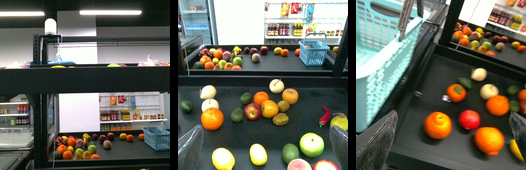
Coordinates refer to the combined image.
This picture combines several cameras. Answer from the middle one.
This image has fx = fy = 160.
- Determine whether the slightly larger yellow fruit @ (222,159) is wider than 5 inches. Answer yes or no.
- no
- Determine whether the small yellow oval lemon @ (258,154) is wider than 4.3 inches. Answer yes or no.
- no
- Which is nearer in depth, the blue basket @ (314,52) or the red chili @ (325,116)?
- the red chili
